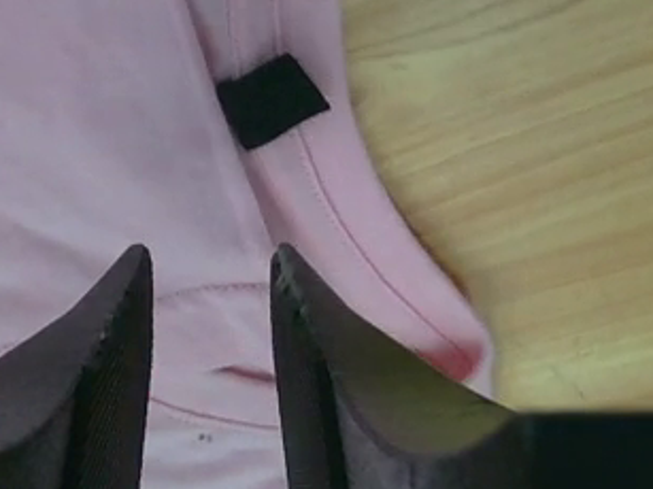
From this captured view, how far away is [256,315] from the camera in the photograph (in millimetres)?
206

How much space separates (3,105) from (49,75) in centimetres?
1.3

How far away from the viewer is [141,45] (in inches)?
6.44

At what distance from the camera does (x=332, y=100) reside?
0.572 ft

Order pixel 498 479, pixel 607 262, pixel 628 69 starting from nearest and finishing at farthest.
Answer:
pixel 498 479, pixel 628 69, pixel 607 262

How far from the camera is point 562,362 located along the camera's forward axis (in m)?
0.224

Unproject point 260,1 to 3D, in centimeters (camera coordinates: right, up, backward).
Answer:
(-1.3, 4.9, -16.1)

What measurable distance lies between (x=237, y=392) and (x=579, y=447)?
18.7 cm

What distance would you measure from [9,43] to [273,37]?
55 millimetres

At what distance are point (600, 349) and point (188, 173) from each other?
115 mm

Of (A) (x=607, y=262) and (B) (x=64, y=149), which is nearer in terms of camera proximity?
(B) (x=64, y=149)

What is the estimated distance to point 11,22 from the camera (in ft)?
0.518

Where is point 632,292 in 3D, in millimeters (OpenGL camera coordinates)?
(73, -11, -213)

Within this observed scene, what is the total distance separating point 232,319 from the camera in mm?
205

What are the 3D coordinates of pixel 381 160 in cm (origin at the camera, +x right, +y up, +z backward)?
(1.2, 1.9, -18.5)

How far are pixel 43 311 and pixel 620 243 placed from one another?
0.139m

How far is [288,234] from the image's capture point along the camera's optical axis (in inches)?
7.59

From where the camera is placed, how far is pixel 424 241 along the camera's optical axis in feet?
0.652

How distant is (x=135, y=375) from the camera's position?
4.31 inches

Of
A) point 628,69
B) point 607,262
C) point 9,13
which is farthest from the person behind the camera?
point 607,262

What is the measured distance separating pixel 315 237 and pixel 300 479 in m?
0.097

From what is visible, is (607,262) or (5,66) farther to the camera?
(607,262)

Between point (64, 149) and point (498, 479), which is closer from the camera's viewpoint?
point (498, 479)
